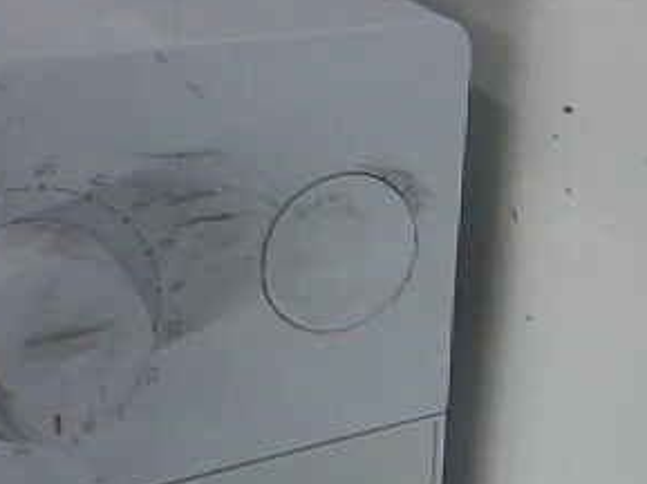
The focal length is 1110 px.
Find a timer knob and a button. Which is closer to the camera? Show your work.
Timer knob: pixel (41, 323), depth ≈ 19.2 cm
Button: pixel (341, 252), depth ≈ 23.1 cm
Comparison: 19.2 < 23.1
Closer: timer knob
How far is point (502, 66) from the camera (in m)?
0.243
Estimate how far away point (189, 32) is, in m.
0.208
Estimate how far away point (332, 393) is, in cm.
24.5
